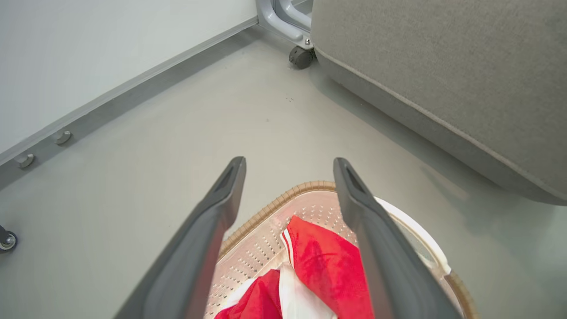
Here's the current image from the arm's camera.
The distance from the camera to the surface at (423, 154) comes out to 42.7 cm.
The distance from the camera to the surface at (363, 97) comes out to 44.9 cm.
The distance from the camera to the surface at (450, 33) comes out to 26.0 cm.
The distance from the camera to the surface at (75, 92) comes out to 40.2 cm.
The distance from the camera to the surface at (518, 130) comes out to 26.1 cm.
